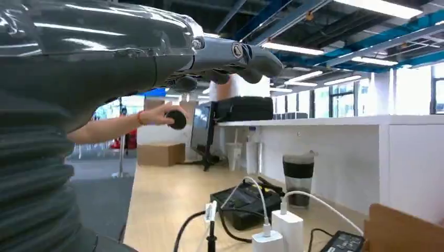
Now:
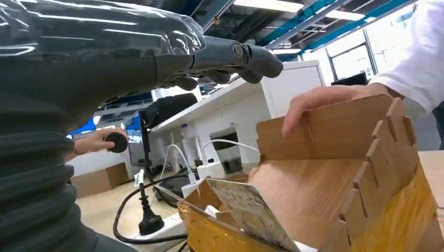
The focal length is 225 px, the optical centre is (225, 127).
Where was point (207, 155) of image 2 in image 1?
[267, 166]
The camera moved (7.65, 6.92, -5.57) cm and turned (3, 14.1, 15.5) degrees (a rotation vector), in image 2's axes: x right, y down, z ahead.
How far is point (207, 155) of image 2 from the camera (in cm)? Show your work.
Same point in image 1: (267, 166)
Lens distortion: small
With the camera's turn undone = (267, 166) rotated by (-3, -14.1, -15.5) degrees = (222, 172)
Shift in y = 172 - 155 = 17 px
Pixels from centre = 172 - 127 = 45 px
Depth = (focal length · move down - pixels from centre · move ahead) / shift = (225 · 6.92 - 45 · (-5.57)) / 17 = (1557 - (-250.65)) / 17 = 1807.65 / 17 = 106.3 cm
